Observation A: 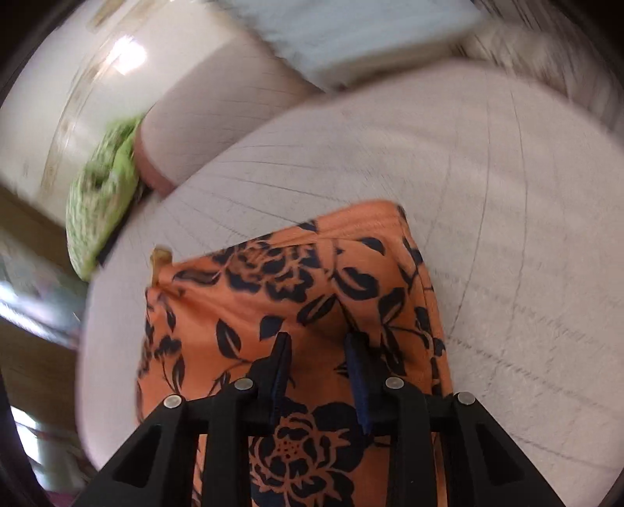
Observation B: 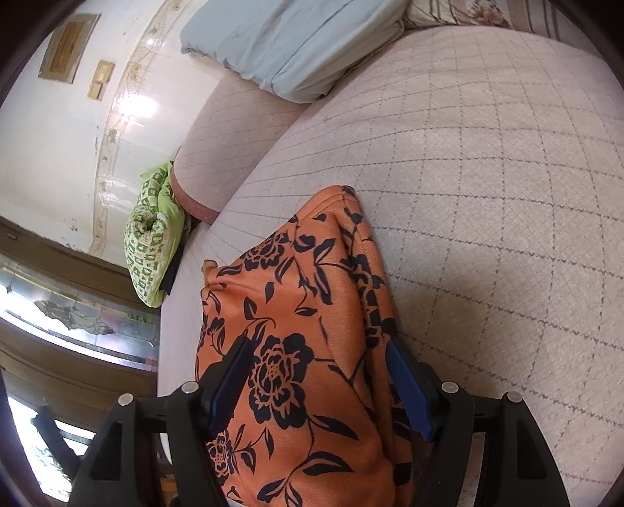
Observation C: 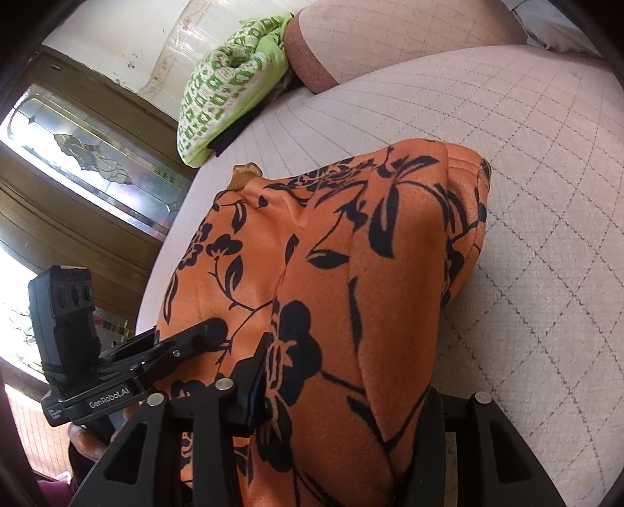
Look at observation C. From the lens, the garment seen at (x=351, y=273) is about 6.5 centimeters away.
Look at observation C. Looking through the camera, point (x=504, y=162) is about 11.8 centimeters away.
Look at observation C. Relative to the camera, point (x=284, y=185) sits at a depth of 18.5 centimeters.
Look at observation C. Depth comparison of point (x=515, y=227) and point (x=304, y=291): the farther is point (x=515, y=227).
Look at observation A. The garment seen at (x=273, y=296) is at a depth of 13.2 centimeters.
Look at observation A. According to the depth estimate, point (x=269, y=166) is 29.0 centimeters from the camera.
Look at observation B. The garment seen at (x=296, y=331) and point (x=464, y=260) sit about 11.9 centimeters from each other.
